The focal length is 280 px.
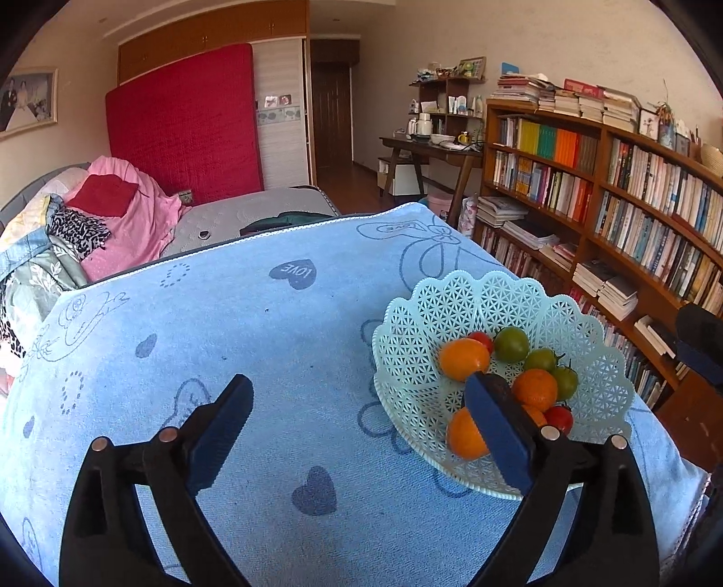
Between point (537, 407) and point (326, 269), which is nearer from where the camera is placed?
point (537, 407)

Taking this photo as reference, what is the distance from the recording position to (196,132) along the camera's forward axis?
6.953 feet

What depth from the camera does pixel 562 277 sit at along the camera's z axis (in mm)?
1126

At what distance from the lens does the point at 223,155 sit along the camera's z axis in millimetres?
2355

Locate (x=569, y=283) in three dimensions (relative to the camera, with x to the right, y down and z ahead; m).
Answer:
(1.040, -0.071, 1.090)

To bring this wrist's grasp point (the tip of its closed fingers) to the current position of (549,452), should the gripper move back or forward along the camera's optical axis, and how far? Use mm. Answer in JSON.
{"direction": "back", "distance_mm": 74}

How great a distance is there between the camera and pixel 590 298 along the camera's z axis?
96.8 centimetres

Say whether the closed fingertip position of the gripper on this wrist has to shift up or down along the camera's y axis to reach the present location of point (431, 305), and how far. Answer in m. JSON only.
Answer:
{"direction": "up", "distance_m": 0.028}

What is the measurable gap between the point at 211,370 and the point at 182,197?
2913 millimetres

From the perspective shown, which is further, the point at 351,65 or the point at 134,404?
the point at 351,65

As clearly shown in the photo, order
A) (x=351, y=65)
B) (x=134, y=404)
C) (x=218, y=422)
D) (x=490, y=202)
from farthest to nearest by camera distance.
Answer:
(x=351, y=65) > (x=490, y=202) > (x=134, y=404) > (x=218, y=422)

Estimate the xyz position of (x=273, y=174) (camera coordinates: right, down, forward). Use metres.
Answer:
(-0.996, -1.433, 2.907)

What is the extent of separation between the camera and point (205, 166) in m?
2.33

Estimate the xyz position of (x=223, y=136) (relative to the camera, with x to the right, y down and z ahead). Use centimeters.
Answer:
(-138.3, -165.2, 224.9)

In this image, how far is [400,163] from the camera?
2540mm

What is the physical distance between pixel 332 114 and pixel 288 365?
5.60 m

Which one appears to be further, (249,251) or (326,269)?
(249,251)

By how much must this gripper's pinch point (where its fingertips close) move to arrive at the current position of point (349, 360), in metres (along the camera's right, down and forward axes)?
(-0.008, 0.021, 0.118)

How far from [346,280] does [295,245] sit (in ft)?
0.46

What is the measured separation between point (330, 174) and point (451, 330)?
4424 mm

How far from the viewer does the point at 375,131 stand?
147.16 inches

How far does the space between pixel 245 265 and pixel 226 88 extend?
2.85 m

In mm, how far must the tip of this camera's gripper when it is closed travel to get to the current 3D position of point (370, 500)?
102

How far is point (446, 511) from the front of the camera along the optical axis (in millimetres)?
137

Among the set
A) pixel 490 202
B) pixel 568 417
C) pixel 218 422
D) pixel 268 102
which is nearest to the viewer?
pixel 218 422

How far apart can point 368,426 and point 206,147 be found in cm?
305.7

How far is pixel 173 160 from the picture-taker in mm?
2165
